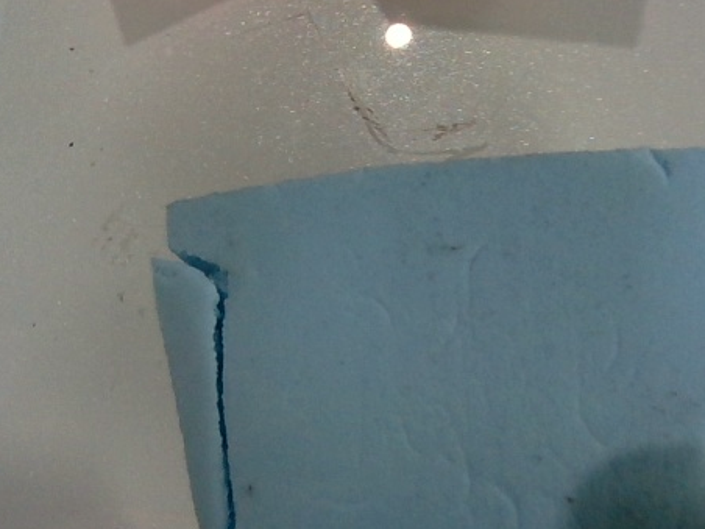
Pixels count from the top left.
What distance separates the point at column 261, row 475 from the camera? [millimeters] 63
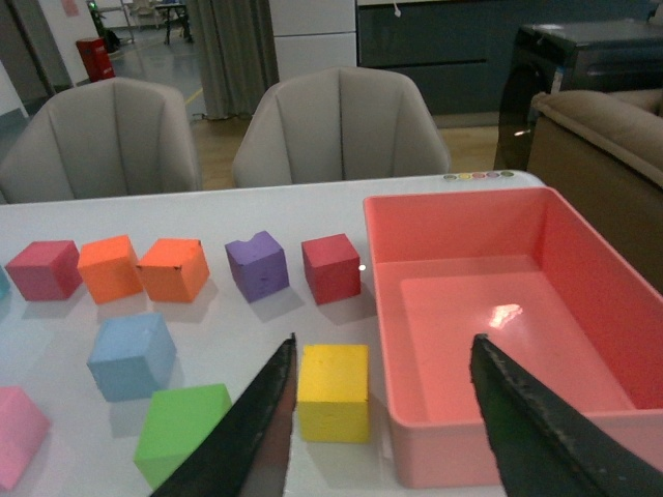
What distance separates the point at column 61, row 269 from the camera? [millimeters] 549
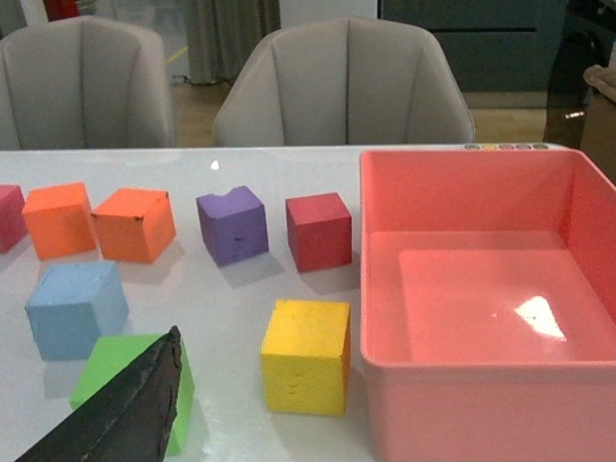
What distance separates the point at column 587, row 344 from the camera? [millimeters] 453
